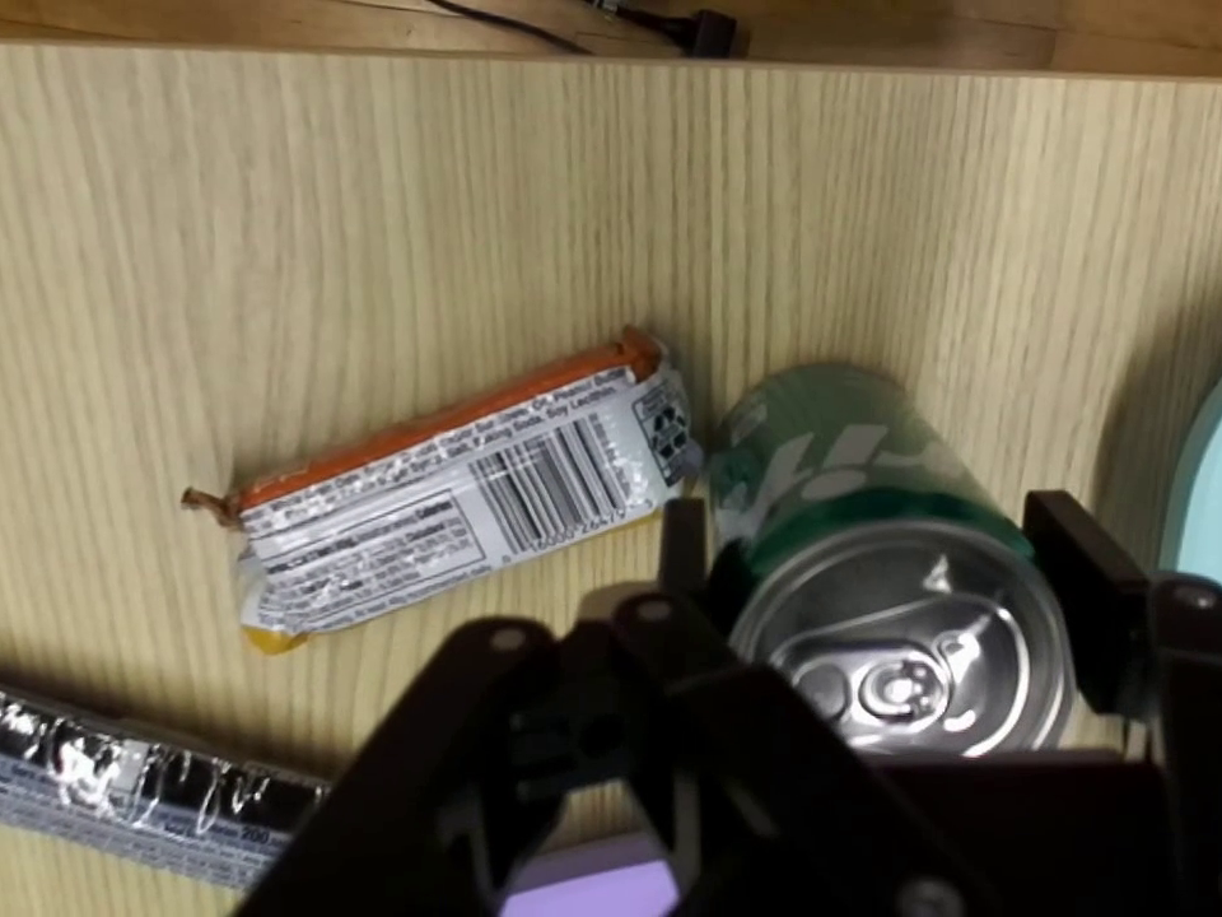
Input: Counting pixel columns from the left edge, does the orange-and-white bar come before the middle column?
Output: yes
Input: To check whether a tray fits between them, you run a ruler from the barcode toward the orange-and-white bar. Which way in the picture does it point, right or left?
Output: left
